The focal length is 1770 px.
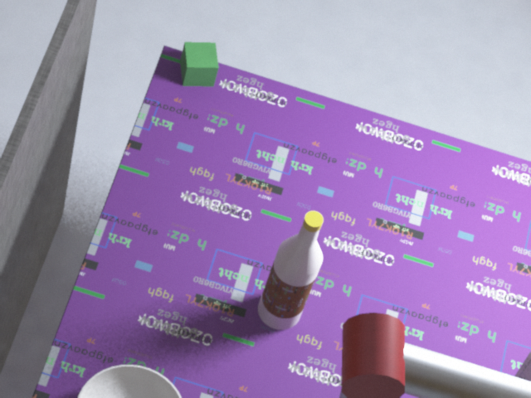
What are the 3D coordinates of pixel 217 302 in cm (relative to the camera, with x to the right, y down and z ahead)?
(-8.3, 17.9, 307.7)

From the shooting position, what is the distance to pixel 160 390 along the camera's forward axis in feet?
9.62

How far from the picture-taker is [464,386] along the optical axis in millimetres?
2385

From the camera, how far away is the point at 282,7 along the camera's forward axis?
14.373 ft

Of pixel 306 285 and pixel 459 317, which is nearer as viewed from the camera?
pixel 306 285

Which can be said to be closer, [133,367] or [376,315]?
[376,315]

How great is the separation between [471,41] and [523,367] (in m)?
1.63

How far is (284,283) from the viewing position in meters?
2.95

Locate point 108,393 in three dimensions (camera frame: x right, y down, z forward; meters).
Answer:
(-0.259, 0.321, 2.929)

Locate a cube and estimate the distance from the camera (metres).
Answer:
[199, 64], 3.278 metres

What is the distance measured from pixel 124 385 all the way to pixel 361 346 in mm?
712

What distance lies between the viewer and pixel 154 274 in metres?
3.08

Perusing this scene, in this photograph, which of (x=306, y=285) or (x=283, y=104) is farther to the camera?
(x=283, y=104)

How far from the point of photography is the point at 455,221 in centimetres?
326.1

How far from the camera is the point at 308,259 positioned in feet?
9.52

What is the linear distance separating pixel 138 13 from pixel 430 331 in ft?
4.84

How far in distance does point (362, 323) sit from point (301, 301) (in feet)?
2.14

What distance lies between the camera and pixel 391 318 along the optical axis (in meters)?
2.36
